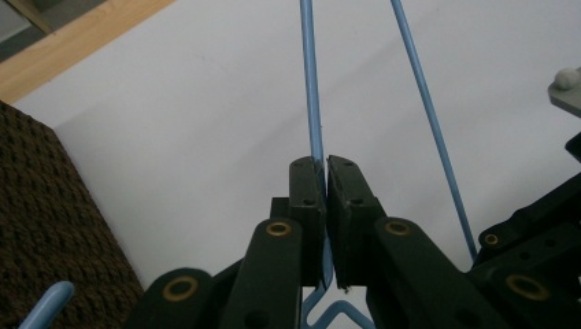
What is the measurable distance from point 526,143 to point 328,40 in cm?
21.2

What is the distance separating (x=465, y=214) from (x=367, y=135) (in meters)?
0.103

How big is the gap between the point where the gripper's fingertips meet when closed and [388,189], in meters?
0.165

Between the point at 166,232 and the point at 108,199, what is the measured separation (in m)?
0.068

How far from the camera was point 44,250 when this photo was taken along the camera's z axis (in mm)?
180

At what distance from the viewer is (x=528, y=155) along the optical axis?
0.257 meters

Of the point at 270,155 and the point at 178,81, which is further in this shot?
the point at 178,81

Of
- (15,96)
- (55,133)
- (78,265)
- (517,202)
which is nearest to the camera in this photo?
(78,265)

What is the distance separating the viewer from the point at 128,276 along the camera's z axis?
234 millimetres

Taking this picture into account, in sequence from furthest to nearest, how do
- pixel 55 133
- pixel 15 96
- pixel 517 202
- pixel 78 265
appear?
pixel 15 96 > pixel 55 133 > pixel 517 202 > pixel 78 265

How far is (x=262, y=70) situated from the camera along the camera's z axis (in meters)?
0.311

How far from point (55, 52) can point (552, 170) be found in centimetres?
54.9

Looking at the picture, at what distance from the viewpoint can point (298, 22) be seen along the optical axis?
32.9 centimetres

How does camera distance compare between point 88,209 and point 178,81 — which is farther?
point 178,81

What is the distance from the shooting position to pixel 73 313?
0.165 meters

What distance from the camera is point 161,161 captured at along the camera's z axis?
0.285 meters

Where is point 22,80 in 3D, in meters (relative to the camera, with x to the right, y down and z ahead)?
(-0.321, -0.101, 0.355)

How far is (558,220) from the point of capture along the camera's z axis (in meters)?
0.130

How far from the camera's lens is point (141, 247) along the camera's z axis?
0.847 feet

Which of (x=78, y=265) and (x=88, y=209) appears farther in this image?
(x=88, y=209)

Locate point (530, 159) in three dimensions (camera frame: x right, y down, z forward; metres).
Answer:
(0.210, -0.004, 0.255)

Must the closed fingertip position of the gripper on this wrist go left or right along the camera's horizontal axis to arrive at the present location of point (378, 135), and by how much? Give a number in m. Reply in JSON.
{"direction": "right", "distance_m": 0.073}

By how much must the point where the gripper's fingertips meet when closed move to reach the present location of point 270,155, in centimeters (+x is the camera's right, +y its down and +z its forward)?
(-2.8, -1.4, 16.5)

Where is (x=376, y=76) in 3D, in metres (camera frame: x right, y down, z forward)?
(0.087, -0.088, 0.298)

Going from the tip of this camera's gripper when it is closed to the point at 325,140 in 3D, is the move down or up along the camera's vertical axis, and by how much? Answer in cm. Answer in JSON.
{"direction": "up", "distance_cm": 2.9}

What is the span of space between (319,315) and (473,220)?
0.147 metres

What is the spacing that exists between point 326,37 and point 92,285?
303 mm
